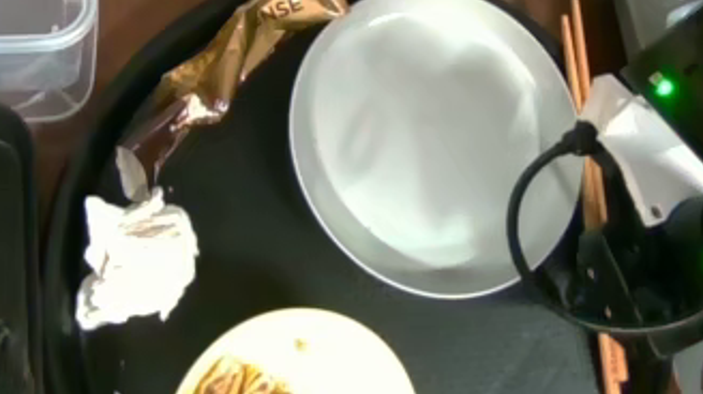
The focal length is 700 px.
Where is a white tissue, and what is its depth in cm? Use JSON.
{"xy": [144, 245], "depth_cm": 32.6}
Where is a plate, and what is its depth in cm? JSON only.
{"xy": [429, 105], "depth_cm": 43.1}
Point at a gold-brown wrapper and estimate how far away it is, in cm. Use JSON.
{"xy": [301, 1], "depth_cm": 39.0}
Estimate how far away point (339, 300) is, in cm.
38.2
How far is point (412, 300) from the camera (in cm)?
39.5
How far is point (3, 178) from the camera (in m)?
0.342
